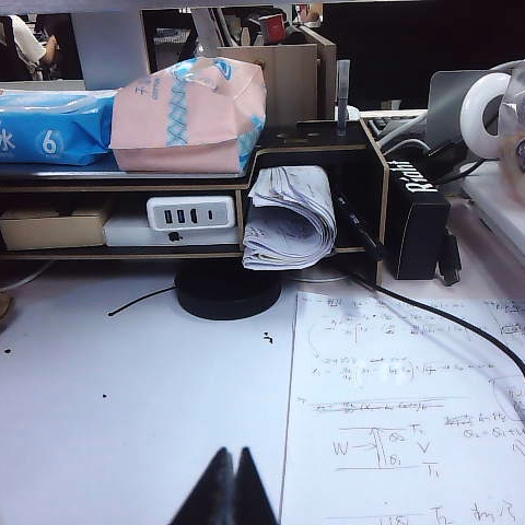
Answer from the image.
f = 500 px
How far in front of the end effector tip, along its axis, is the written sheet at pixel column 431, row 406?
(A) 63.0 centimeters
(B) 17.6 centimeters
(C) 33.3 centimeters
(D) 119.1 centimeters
B

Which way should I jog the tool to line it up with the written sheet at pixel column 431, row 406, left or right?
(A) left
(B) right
B

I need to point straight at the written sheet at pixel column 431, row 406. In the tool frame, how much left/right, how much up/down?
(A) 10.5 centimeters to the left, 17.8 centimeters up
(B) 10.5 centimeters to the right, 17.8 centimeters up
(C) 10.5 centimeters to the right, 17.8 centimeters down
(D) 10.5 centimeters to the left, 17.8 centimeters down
C

